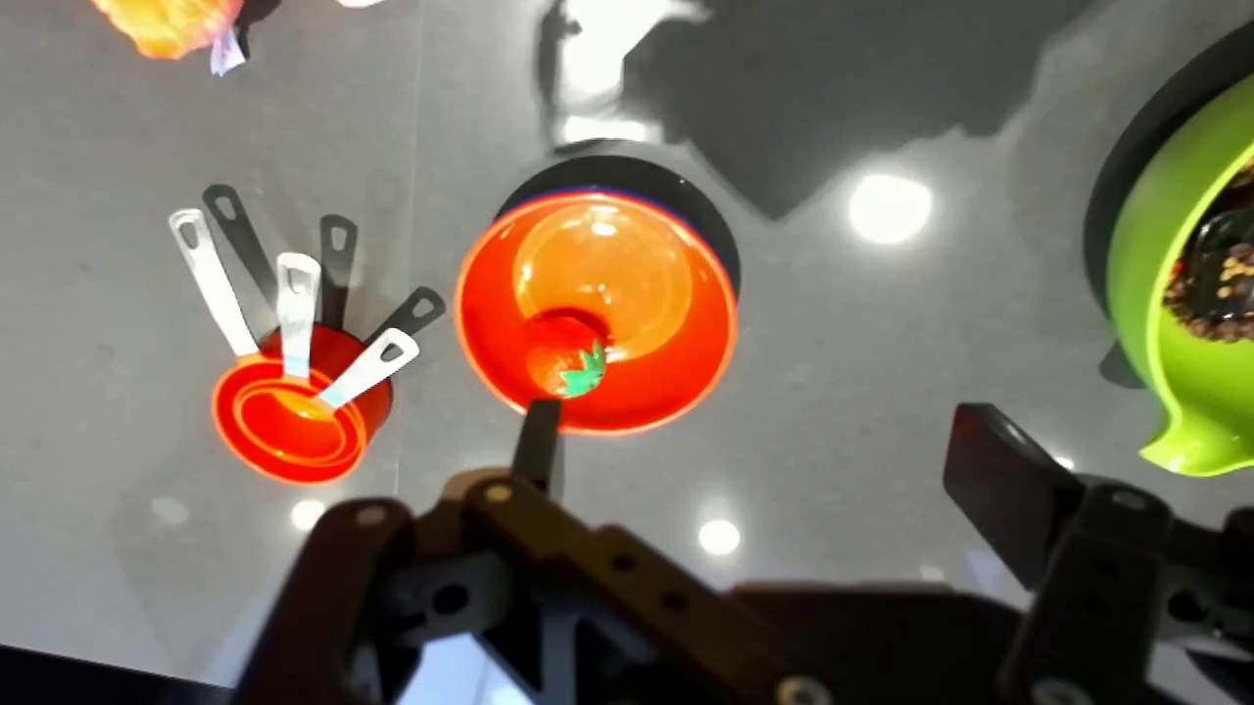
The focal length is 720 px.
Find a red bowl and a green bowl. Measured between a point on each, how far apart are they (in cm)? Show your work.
Red bowl: at (590, 256), depth ~ 38.4 cm
Green bowl: at (1195, 370), depth ~ 36.9 cm
Offset in the image plane ~ 31.7 cm
Depth offset = 38.4 - 36.9 = 1.5 cm
Distance = sqrt(offset in the image plane**2 + depth offset**2) = sqrt(31.7**2 + 1.5**2) = 31.7 cm
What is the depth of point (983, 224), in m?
0.37
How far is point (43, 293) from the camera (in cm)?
43.3
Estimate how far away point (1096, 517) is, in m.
0.11
